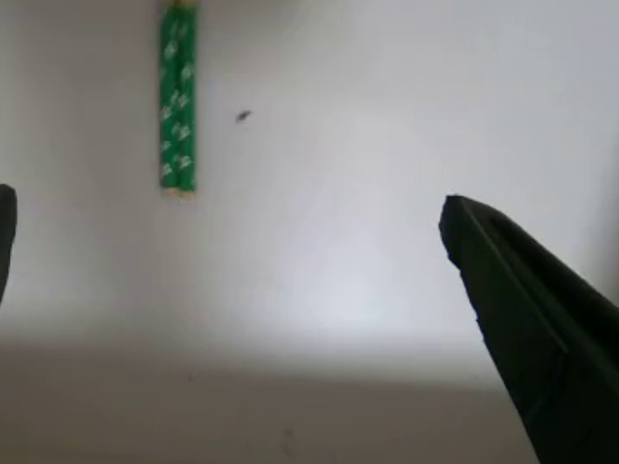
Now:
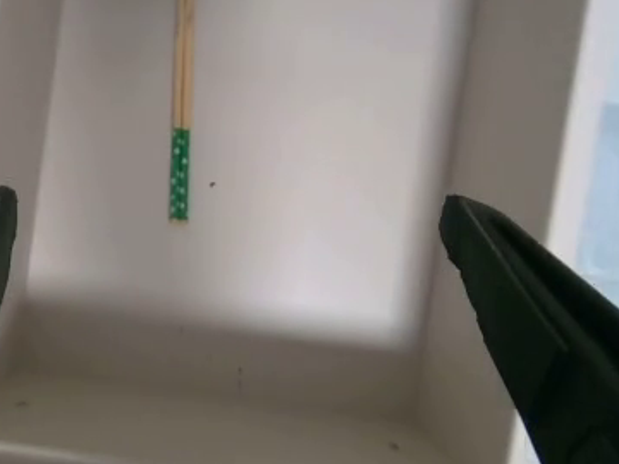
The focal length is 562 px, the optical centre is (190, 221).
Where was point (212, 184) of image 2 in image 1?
[242, 116]
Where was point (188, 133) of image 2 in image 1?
[192, 15]
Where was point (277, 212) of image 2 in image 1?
[357, 165]
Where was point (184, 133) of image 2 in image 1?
[185, 13]
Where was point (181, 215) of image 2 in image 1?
[183, 181]
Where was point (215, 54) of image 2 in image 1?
out of view
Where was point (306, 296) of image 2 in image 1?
[403, 307]
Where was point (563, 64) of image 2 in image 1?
out of view
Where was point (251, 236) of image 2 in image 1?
[310, 209]
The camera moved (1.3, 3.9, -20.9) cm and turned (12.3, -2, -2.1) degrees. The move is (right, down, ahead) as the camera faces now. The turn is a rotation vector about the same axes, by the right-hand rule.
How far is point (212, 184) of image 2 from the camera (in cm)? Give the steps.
In image 1: (242, 116)
Lens distortion: small
With the camera's turn undone = (242, 116) rotated by (-12.3, 2, 2.1) degrees = (262, 240)
Shift in y = 240 - 184 = 56 px
Pixels from centre = 240 - 221 = 19 px
Depth = (focal length × move down - pixels from centre × move ahead) / shift = (562 × 3.9 - 19 × (-20.9)) / 56 = (2191.8 - (-397.1)) / 56 = 2588.9 / 56 = 46.2 cm
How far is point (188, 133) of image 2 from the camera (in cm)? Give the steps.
In image 1: (192, 15)
Lens distortion: small
With the camera's turn undone = (192, 15) rotated by (-12.3, 2, 2.1) degrees = (216, 144)
Shift in x = 216 - 188 = 28 px
Pixels from centre = 216 - 190 = 26 px
Depth = (focal length × move right - pixels from centre × move ahead) / shift = (562 × 1.3 - 26 × (-20.9)) / 28 = (730.6 - (-543.4)) / 28 = 1274 / 28 = 45.5 cm
